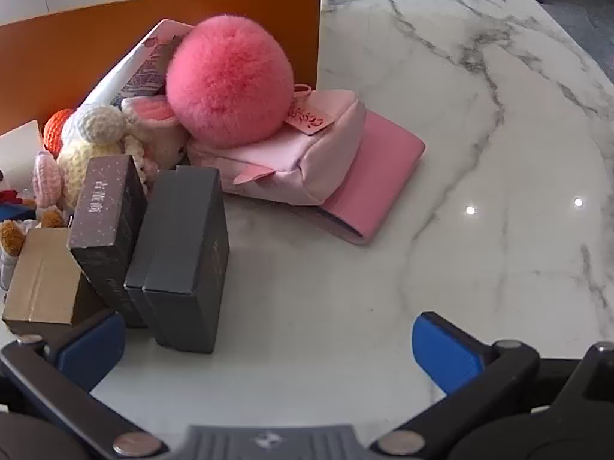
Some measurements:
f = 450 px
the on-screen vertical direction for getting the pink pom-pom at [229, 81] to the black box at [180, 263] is down
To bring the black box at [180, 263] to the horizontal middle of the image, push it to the right.
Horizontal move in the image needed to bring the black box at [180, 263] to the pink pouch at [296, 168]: right.
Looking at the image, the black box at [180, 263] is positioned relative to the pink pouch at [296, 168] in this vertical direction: down.
